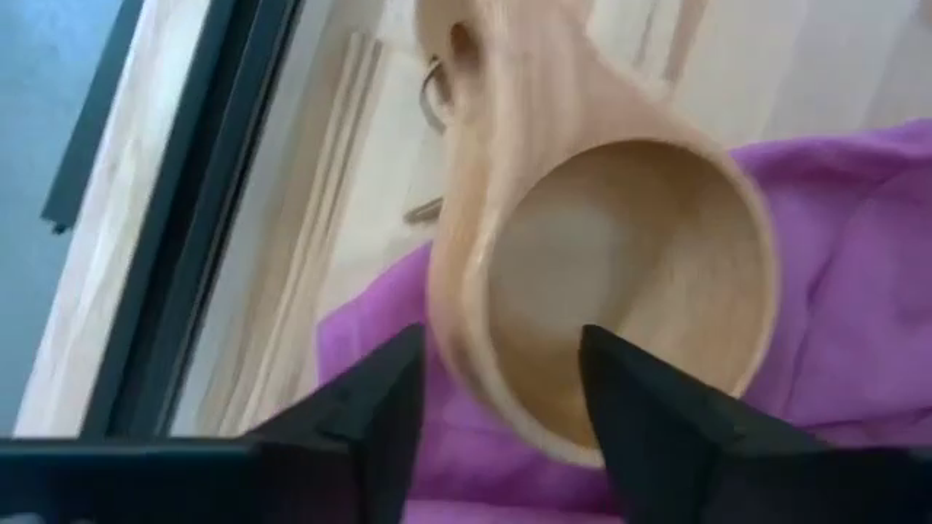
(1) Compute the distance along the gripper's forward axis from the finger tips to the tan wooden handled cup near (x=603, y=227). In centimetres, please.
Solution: About 5.7 cm
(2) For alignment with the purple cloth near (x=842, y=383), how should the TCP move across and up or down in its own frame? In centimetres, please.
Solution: 14.4 cm right, then 5.6 cm down
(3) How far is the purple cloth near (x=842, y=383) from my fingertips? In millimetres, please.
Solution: About 170 mm
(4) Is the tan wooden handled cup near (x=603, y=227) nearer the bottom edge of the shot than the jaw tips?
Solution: No
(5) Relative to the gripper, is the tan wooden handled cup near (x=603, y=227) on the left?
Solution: No
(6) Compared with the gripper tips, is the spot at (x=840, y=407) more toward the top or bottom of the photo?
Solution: Bottom
